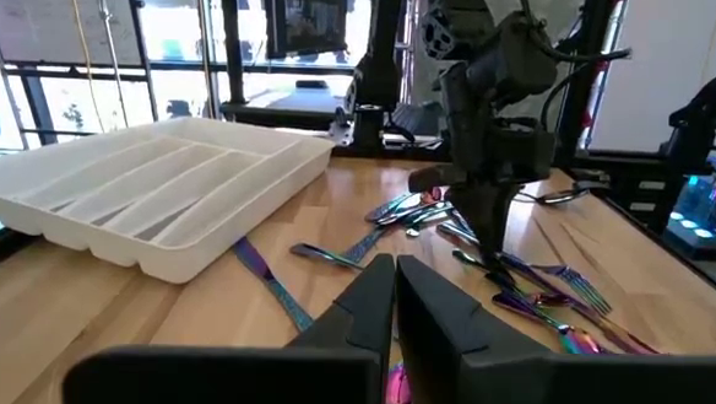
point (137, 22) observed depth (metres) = 2.989
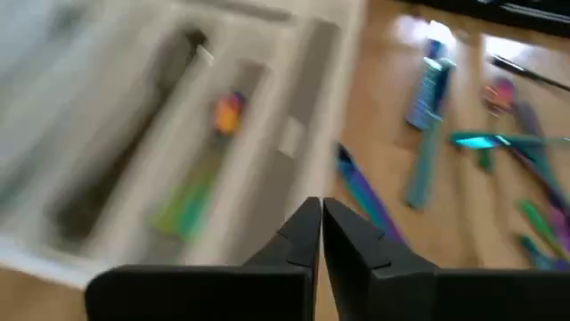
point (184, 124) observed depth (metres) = 0.253
